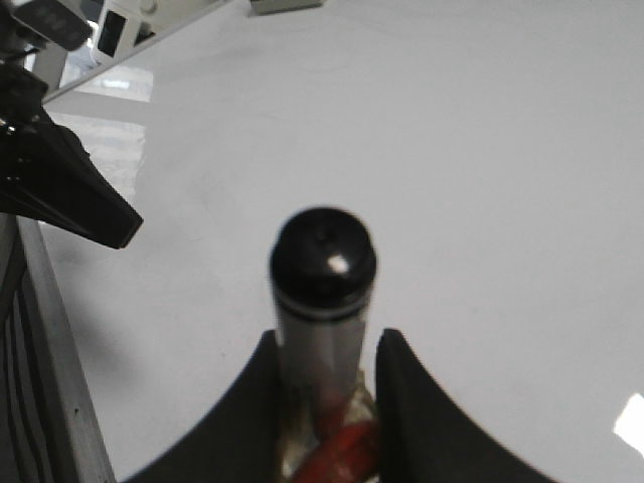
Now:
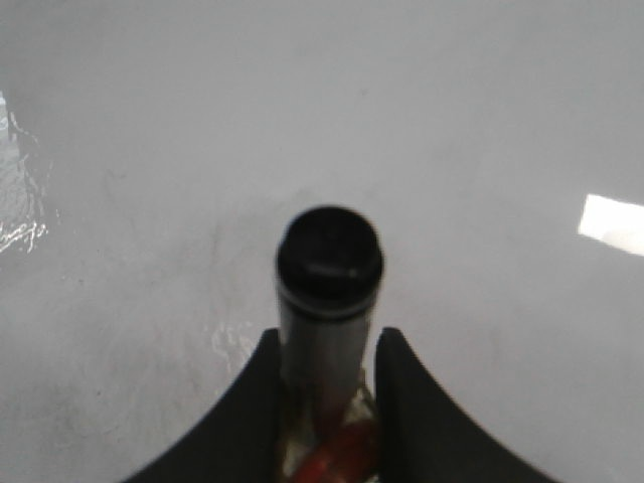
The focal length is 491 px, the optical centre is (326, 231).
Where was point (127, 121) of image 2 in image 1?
hidden
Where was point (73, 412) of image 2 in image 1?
hidden
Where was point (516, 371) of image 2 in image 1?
out of view
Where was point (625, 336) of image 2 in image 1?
out of view
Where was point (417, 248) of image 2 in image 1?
hidden
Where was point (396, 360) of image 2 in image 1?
on the gripper
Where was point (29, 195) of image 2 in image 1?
[203, 272]
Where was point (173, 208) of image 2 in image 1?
hidden
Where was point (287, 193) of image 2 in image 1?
hidden
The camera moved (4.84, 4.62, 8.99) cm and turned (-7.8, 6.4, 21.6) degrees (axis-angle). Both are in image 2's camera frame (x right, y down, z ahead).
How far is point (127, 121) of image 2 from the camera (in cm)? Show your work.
Match in image 1: hidden, so can't triangulate
Depth ≈ 30.2 cm
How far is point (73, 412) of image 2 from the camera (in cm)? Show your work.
Match in image 1: hidden, so can't triangulate
Depth ≈ 22.7 cm
